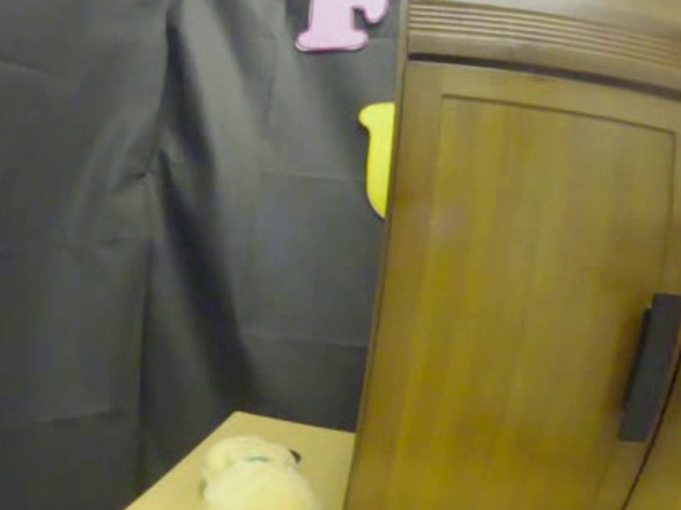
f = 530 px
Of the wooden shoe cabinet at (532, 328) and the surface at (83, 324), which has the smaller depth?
the wooden shoe cabinet at (532, 328)
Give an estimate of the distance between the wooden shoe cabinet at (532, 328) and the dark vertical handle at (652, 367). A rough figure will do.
approx. 0.13 meters
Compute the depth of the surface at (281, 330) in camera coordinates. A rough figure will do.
approx. 1.31 meters
